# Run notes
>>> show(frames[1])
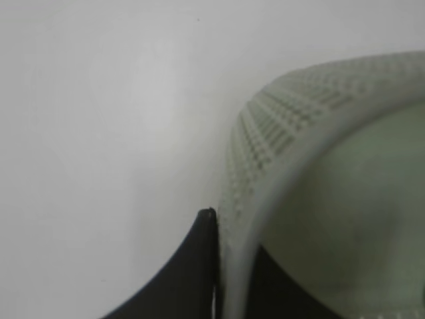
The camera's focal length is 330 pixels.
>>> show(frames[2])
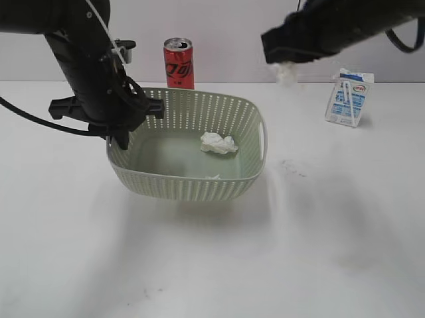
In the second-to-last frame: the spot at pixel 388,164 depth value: 17 cm
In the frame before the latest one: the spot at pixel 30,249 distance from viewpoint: 21 cm
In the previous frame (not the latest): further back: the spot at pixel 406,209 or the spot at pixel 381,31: The spot at pixel 381,31
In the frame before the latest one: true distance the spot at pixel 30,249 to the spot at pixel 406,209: 23 cm
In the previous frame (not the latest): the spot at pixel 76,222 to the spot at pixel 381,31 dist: 23 cm
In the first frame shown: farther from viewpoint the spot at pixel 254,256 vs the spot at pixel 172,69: The spot at pixel 172,69
